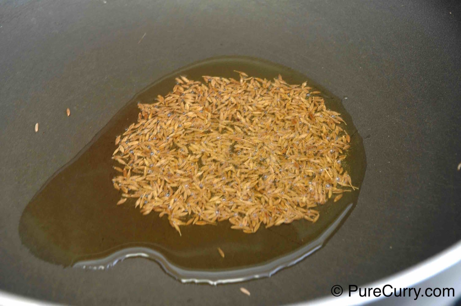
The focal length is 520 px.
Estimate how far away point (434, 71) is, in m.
0.22
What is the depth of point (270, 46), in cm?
24.7
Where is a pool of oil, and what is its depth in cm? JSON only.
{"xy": [129, 233], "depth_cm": 19.5}
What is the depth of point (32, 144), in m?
0.22
